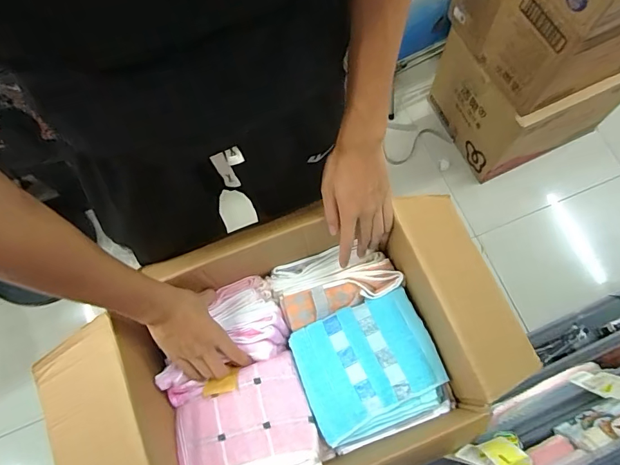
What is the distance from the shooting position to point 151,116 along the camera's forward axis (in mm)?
435

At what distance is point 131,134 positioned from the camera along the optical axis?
0.443 m

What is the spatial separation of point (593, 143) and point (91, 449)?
170.9 centimetres

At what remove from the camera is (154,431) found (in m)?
0.534

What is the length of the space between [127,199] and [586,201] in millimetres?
1661

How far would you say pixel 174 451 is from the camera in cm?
55.6

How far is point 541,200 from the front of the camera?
5.602 feet

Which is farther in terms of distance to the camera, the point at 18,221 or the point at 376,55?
the point at 376,55

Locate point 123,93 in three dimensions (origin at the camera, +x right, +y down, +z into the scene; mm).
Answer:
(-179, -132, 426)

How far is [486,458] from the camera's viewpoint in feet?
1.745

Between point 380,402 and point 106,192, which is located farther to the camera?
point 380,402

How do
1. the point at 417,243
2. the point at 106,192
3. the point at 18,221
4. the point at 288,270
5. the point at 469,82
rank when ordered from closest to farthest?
the point at 18,221 < the point at 106,192 < the point at 417,243 < the point at 288,270 < the point at 469,82

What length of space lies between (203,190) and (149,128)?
10.2 centimetres

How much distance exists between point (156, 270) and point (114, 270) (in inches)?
4.20

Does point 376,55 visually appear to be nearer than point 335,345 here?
Yes

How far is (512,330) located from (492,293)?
5.9 centimetres

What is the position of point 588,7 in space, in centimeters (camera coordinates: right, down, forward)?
(53.8, -43.1, 81.4)

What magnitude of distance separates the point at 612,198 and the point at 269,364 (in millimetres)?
1459

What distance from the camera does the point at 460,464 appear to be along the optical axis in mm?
563

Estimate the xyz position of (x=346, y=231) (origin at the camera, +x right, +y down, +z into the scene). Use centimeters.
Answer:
(4.9, 0.1, 55.4)

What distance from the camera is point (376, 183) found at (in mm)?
530

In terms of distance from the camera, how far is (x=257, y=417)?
1.935 ft

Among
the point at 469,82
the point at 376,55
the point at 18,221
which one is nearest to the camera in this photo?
the point at 18,221
